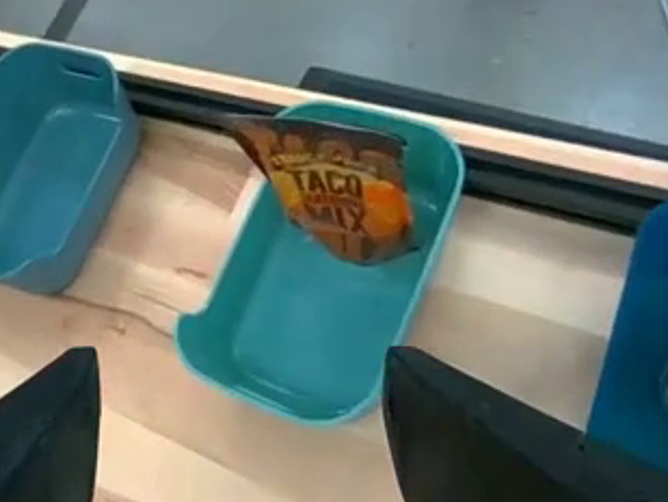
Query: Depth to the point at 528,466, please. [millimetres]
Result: 74 millimetres
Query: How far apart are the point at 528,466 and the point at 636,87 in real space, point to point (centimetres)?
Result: 140.5 centimetres
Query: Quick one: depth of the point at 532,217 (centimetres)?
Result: 39.2 centimetres
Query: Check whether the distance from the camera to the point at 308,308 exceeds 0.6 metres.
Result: no
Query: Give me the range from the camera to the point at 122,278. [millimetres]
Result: 425 millimetres
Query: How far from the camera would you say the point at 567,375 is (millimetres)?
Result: 360 millimetres
